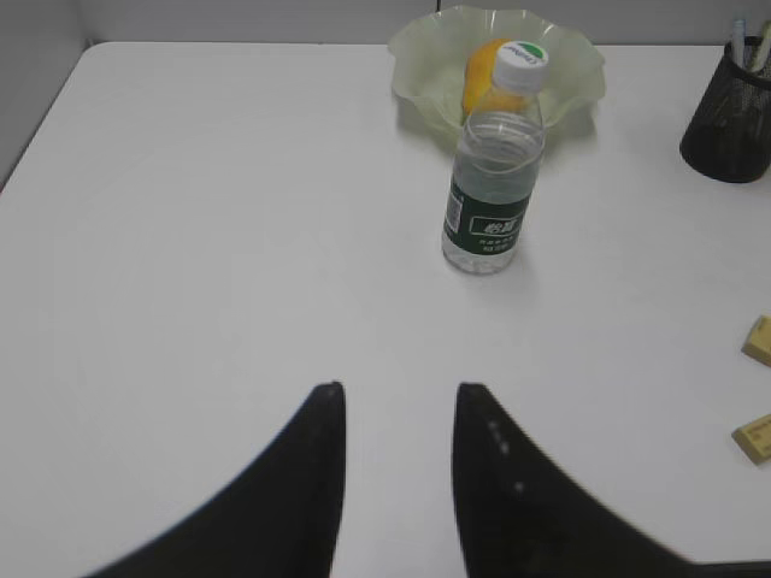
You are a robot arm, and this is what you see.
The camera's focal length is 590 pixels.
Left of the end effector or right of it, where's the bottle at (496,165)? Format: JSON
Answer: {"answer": "right"}
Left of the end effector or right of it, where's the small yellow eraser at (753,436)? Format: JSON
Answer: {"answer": "right"}
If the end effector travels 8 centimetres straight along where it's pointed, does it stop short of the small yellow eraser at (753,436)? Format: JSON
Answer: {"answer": true}
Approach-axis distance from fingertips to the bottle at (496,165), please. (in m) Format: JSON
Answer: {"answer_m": 0.279}
